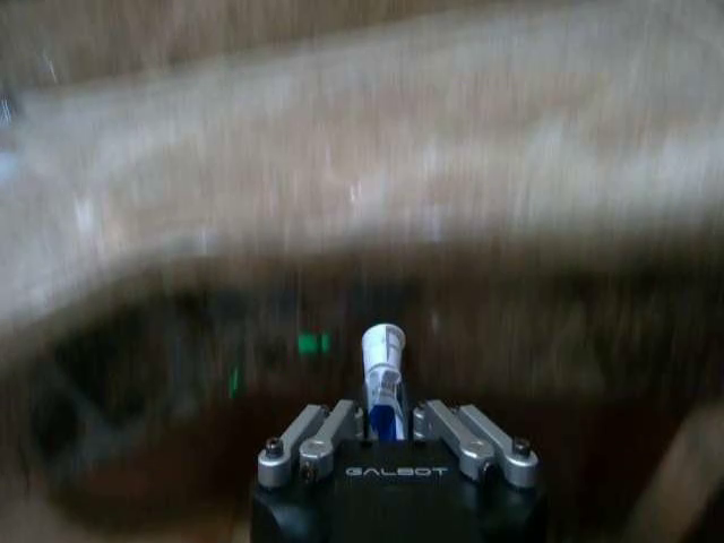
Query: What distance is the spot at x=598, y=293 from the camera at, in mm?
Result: 291 mm
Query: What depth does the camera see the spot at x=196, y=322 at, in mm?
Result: 343 mm
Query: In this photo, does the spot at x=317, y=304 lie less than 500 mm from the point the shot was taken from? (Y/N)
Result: Y
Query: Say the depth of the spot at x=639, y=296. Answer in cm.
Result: 28.8 cm
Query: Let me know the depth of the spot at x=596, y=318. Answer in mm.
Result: 302 mm
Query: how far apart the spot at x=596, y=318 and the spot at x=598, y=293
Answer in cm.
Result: 2.1 cm
